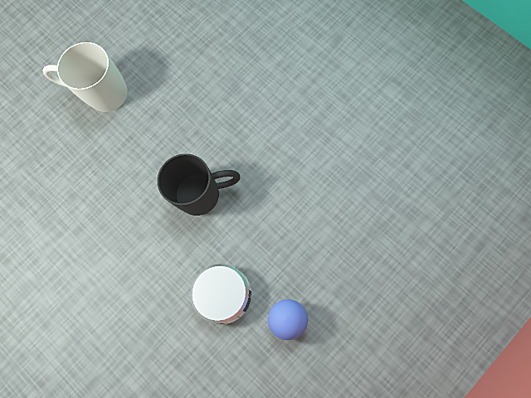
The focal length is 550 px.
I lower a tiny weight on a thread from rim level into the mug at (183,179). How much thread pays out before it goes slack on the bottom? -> about 77 mm
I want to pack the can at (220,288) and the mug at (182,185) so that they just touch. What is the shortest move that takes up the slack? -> about 84 mm
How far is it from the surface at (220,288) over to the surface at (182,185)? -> about 182 mm
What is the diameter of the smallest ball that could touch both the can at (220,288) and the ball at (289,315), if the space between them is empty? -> about 35 mm
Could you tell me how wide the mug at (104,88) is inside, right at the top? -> about 76 mm
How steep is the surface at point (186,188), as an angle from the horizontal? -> about 0 deg
